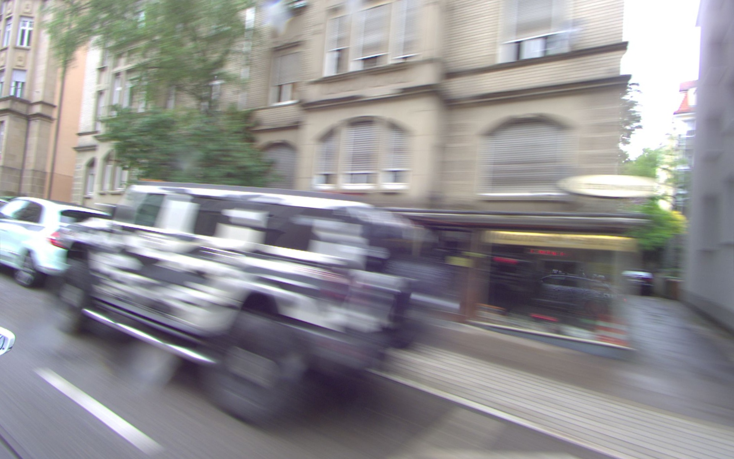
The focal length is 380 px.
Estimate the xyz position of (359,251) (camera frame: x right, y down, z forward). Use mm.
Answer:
(-73, 93, 3174)

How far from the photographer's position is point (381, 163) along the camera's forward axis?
10.3 metres

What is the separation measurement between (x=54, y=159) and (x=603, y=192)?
29826mm

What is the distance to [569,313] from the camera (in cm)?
831

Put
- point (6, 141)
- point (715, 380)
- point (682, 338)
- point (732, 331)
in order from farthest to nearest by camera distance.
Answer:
point (6, 141) → point (732, 331) → point (682, 338) → point (715, 380)

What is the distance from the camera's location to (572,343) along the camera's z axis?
7310mm

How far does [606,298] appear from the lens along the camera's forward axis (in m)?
8.02

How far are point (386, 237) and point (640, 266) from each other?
26777 millimetres

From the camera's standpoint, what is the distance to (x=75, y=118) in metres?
24.8

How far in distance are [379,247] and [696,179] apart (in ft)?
60.6

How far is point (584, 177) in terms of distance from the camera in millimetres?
8689

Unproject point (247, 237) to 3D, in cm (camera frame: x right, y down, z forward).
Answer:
(-110, -2, 342)

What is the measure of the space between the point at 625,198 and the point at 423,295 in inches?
237

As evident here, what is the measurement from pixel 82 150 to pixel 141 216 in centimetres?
2132

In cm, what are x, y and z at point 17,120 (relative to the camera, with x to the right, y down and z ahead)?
(-2161, -708, 2321)

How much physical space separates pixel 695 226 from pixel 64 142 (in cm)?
3476

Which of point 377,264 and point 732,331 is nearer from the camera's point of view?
point 377,264

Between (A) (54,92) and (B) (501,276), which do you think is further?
(A) (54,92)

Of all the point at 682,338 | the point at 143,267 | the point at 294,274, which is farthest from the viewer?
the point at 682,338

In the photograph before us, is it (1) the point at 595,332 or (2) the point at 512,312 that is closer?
(1) the point at 595,332

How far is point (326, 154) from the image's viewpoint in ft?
37.7

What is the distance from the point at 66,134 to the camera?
24.0 meters

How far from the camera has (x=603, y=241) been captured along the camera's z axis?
7.38 meters
